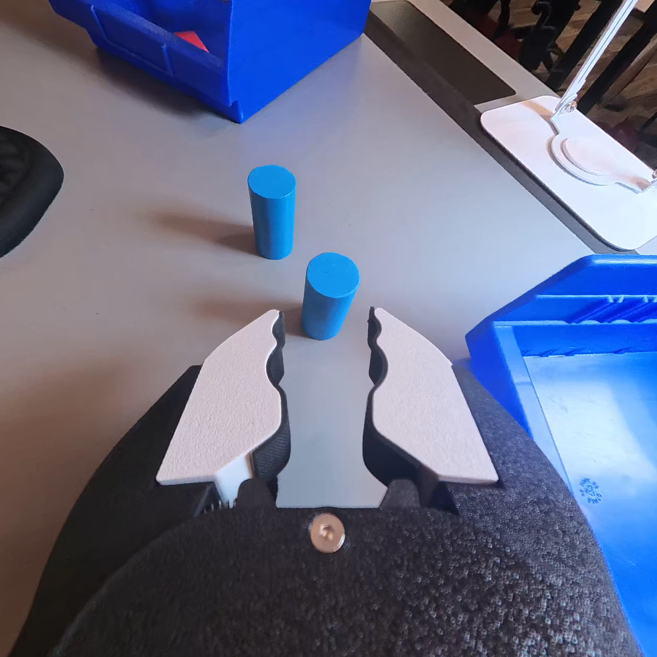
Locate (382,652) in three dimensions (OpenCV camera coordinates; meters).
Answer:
(0.007, 0.043, 0.038)

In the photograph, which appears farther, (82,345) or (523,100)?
(523,100)

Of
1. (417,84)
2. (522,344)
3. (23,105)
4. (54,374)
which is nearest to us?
(54,374)

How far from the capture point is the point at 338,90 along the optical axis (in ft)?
1.097

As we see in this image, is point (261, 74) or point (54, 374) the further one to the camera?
point (261, 74)

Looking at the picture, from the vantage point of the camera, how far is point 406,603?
42 millimetres

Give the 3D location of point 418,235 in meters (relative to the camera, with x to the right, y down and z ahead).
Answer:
(0.081, -0.084, 0.261)

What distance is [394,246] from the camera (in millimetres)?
251

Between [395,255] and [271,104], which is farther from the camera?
[271,104]

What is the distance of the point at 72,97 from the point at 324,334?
12.87 inches

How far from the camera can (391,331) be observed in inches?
4.32

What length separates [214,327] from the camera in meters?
0.198

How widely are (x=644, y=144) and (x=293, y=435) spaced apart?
107.05 inches

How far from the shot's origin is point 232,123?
0.936 ft

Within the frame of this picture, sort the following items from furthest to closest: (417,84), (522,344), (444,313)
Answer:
(417,84) → (444,313) → (522,344)

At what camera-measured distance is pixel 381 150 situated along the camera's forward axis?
0.990ft

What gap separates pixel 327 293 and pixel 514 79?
0.491 metres

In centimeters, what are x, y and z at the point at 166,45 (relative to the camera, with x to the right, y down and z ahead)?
(-13.4, -23.4, 24.0)

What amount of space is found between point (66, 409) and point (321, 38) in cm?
42.0

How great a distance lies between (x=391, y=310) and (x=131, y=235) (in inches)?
8.10

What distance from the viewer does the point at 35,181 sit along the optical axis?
20.7cm

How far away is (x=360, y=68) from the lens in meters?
0.360

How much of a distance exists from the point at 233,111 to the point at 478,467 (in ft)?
1.119
